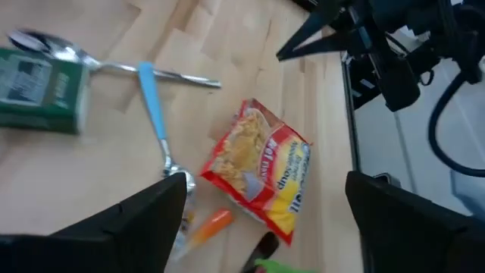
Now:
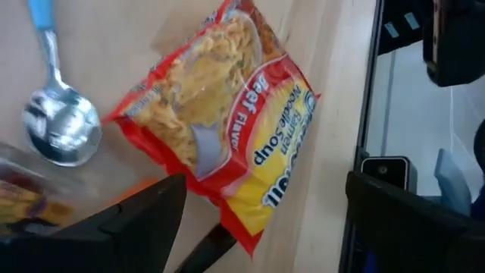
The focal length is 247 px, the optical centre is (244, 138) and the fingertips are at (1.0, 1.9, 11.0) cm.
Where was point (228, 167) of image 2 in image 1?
[264, 192]
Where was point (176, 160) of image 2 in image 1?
[235, 191]
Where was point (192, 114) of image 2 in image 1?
[239, 166]
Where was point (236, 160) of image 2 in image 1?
[267, 187]
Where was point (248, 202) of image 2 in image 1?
[280, 212]
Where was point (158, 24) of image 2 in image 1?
[210, 124]
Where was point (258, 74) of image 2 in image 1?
[269, 139]
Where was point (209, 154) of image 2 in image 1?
[252, 186]
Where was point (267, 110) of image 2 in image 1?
[278, 157]
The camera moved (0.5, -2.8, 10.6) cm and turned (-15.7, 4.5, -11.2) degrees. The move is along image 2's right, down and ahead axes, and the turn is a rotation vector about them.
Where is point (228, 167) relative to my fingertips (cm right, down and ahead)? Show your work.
Same point in image 1: (264, 192)
Lens distortion: small
Without the rotation = (264, 192) rotated by (15.7, -4.5, 11.2) degrees = (240, 125)
Shift in y = 125 - 167 = -42 px
Pixels from centre = 125 - 138 = -13 px
Depth = (focal length * move down - pixels from centre * move ahead) / shift = (247 * (-2.8) - (-13) * 10.6) / (-42) = (-691.6 - (-137.8)) / (-42) = -553.8 / (-42) = 13.2 cm
Right of the camera = (x - centre x) * depth / focal length = (228 - 244) * 13.2 / 247 = -0.9 cm
Down from the camera = (y - centre y) * depth / focal length = (167 - 138) * 13.2 / 247 = 1.5 cm
From the fingertips = (right, down, depth) - fingertips = (-0.9, 1.5, 13.2) - (1.0, 1.9, 11.0) = (-1.9, -0.4, 2.2) cm
Would the fingertips close on that exact spot? no
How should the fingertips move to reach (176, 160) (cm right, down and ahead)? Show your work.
Same point in image 1: (235, 191)
Lens distortion: small
Without the rotation = (235, 191) rotated by (15.7, -4.5, 11.2) degrees = (212, 118)
Shift in y = 118 - 160 = -42 px
Pixels from centre = 118 - 138 = -20 px
Depth = (focal length * move down - pixels from centre * move ahead) / shift = (247 * (-2.8) - (-20) * 10.6) / (-42) = (-691.6 - (-212)) / (-42) = -479.6 / (-42) = 11.4 cm
Right of the camera = (x - centre x) * depth / focal length = (176 - 244) * 11.4 / 247 = -3.1 cm
Down from the camera = (y - centre y) * depth / focal length = (160 - 138) * 11.4 / 247 = 1.0 cm
From the fingertips = (right, down, depth) - fingertips = (-3.1, 1.0, 11.4) - (1.0, 1.9, 11.0) = (-4.1, -0.9, 0.4) cm
Would the fingertips close on that exact spot? maybe
